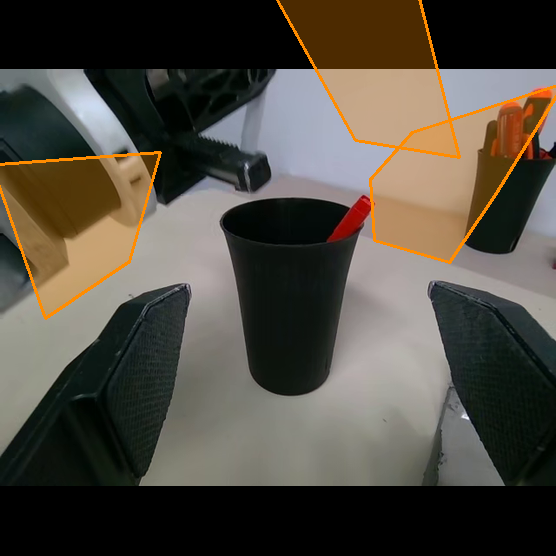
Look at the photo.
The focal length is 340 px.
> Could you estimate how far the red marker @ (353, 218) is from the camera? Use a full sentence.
In this image, the depth of the red marker @ (353, 218) is roughly 18.1 centimetres.
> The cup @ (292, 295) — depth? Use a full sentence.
The cup @ (292, 295) sits 18.0 centimetres from the camera.
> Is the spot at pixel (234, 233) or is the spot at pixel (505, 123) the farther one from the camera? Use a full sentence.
Out of the spot at pixel (234, 233) and the spot at pixel (505, 123), the one further from the camera is the spot at pixel (505, 123).
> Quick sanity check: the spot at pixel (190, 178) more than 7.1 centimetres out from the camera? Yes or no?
Yes
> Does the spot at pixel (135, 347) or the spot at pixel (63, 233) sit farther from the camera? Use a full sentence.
Of the spot at pixel (135, 347) and the spot at pixel (63, 233), the one sitting further away is the spot at pixel (63, 233).
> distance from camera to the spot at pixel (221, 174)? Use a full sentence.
The spot at pixel (221, 174) lies at roughly 11.9 centimetres from the camera.
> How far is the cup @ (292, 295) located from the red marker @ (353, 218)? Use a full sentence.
The direct distance between the cup @ (292, 295) and the red marker @ (353, 218) works out to 5.1 centimetres.
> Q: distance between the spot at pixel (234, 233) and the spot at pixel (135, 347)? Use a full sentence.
Taking depth into account, the spot at pixel (234, 233) and the spot at pixel (135, 347) are 15.4 centimetres apart.
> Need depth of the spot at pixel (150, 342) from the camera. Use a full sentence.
Measured from the camera, the spot at pixel (150, 342) is 7.3 centimetres away.
